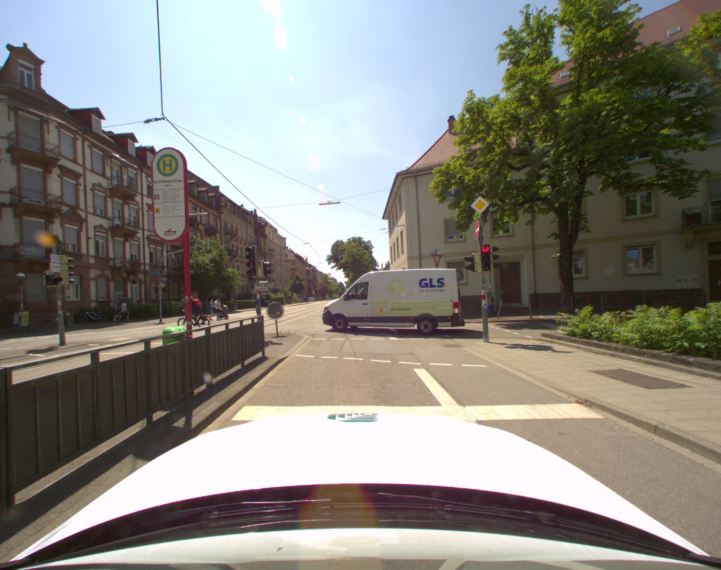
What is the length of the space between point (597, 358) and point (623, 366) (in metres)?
0.77

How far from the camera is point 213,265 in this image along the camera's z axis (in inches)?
1414

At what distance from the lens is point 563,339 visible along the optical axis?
345 inches

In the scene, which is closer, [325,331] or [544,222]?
[325,331]

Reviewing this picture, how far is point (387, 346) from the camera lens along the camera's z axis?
9.35 metres

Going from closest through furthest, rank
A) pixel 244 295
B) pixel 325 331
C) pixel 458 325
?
pixel 458 325 < pixel 325 331 < pixel 244 295

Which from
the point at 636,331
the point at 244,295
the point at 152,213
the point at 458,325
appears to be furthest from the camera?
the point at 244,295

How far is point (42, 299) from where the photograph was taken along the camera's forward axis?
21.3 metres

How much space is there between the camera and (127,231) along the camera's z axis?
2827cm

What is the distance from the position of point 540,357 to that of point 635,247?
1555 cm

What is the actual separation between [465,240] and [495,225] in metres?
4.70

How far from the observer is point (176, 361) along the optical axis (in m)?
3.95

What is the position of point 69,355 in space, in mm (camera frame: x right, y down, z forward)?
(-2391, 571, 2428)

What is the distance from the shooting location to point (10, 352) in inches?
382

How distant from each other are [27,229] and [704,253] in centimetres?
4050

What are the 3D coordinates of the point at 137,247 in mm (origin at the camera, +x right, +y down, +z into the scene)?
(-22859, -3771, 30907)

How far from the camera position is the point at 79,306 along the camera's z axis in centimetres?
2366

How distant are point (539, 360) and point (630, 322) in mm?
2217

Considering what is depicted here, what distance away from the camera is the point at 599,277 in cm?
1853

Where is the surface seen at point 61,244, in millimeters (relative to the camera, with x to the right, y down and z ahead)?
(-21373, -2848, 21350)

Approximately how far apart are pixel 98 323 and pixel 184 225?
26.1 meters

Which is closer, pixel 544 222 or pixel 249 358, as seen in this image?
pixel 249 358

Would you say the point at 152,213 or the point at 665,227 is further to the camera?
the point at 665,227
